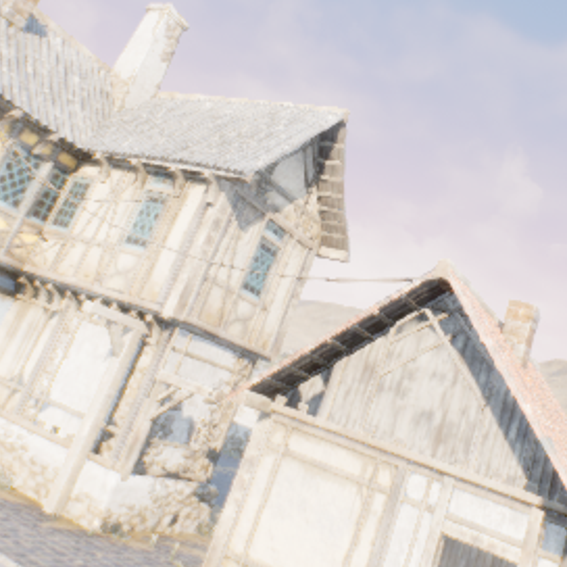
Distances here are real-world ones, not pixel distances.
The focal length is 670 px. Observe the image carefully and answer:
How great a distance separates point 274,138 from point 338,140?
1.96 meters

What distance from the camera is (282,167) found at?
15.7m

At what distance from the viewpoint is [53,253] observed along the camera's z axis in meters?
16.1

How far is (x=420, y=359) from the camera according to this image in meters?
11.1

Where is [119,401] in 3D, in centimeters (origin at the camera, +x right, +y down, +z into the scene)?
(-312, 224, 1439)

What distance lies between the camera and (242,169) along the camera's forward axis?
44.1 feet

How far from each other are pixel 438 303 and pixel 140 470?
7.02 metres

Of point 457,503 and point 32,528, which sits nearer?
point 457,503

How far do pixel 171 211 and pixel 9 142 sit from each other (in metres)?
3.89

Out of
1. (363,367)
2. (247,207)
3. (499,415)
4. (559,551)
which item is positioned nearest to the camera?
(559,551)

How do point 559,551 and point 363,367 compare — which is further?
point 363,367

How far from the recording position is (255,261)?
15.5 metres

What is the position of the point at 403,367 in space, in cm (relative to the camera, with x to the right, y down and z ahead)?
(207, 137, 1122)

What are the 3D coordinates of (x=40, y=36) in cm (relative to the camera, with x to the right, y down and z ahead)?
(-583, -614, 1687)

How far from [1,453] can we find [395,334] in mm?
8804

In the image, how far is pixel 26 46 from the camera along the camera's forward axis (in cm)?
1618

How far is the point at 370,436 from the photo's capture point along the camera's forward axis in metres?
11.1

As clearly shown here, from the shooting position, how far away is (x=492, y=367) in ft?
34.1

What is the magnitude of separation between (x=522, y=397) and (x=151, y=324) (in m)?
7.83

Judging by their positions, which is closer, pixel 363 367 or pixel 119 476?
pixel 363 367

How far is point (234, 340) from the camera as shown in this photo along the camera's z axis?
15503 millimetres

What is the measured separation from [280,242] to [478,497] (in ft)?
26.0

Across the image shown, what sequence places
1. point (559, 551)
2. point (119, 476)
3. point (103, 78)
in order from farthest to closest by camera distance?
1. point (103, 78)
2. point (119, 476)
3. point (559, 551)
